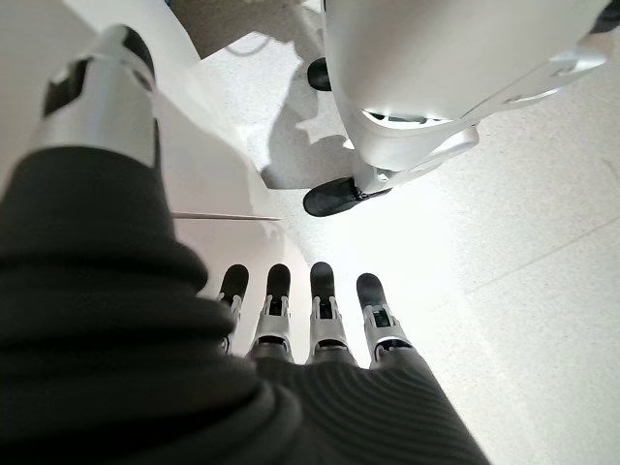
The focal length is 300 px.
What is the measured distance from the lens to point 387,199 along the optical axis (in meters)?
0.638

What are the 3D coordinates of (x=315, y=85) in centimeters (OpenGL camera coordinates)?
(5.5, 26.8, -63.6)

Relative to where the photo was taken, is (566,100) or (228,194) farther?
(566,100)

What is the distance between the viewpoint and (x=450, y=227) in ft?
2.077

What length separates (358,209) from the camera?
637 millimetres

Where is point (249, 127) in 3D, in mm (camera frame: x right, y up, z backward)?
(-84, 186, -648)

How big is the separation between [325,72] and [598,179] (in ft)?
1.946

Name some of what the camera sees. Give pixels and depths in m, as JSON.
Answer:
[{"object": "pale floor", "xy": [523, 224], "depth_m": 0.631}]

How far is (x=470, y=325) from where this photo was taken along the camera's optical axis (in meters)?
0.619

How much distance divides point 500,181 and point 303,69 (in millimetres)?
470

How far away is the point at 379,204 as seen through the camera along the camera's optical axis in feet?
2.091

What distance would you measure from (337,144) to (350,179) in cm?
9.0

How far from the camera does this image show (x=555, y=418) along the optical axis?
0.605m

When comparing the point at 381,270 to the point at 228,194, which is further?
the point at 381,270

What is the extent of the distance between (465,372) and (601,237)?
384mm

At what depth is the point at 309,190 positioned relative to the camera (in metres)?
0.639

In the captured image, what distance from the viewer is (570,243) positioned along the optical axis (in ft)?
2.056
